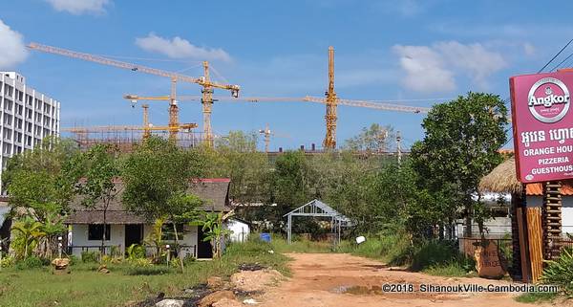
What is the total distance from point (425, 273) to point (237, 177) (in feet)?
112

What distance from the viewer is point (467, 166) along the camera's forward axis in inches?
864

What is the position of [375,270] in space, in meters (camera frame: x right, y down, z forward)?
(3.73, 4.87, 25.92)

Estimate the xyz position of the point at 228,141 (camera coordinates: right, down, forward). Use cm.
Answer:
(-562, -121, 6038)

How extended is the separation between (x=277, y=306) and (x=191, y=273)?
863 cm

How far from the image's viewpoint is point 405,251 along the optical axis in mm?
27781

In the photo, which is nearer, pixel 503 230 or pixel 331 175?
pixel 503 230

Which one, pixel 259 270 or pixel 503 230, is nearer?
pixel 259 270

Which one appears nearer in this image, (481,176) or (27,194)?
(481,176)

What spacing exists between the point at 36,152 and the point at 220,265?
41953 millimetres

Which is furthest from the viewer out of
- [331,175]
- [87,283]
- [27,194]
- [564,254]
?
[331,175]

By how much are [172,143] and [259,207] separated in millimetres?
27055

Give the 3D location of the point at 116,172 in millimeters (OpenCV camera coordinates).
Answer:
(-8125, 910, 29578)

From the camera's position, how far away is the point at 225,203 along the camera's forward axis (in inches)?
1342

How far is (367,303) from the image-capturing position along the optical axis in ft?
49.0

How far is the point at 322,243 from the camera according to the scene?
48969 millimetres

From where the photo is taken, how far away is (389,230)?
36.0 m

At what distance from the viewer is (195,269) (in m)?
23.9

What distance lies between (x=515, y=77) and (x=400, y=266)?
40.8 feet

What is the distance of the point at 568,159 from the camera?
1659cm

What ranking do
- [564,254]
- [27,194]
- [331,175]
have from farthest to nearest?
[331,175] → [27,194] → [564,254]

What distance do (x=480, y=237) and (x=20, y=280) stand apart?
52.8 feet

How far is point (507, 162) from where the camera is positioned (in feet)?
67.0
